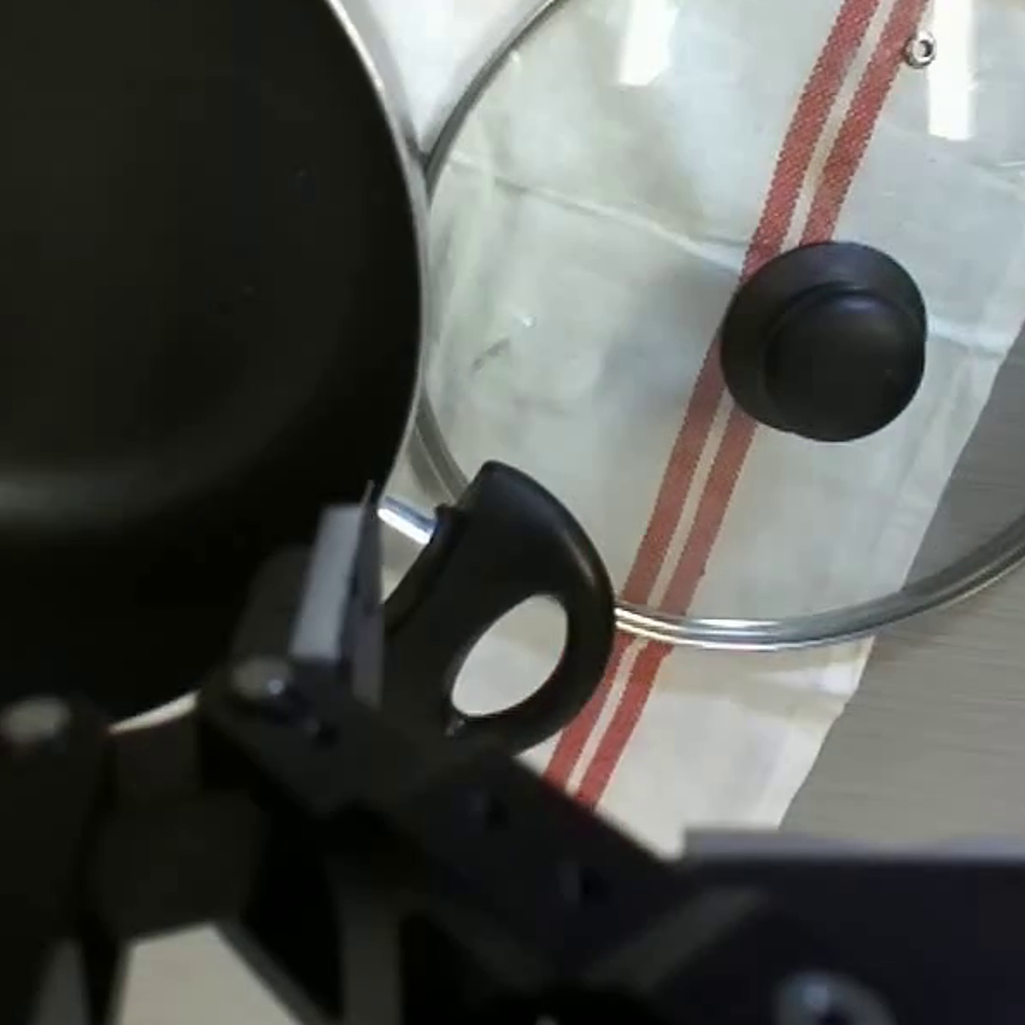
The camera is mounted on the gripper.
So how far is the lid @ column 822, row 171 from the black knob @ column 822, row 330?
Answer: 6.1 centimeters
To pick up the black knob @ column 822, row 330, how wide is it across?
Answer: 5.7 centimeters
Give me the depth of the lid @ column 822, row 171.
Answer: 38.8 centimeters
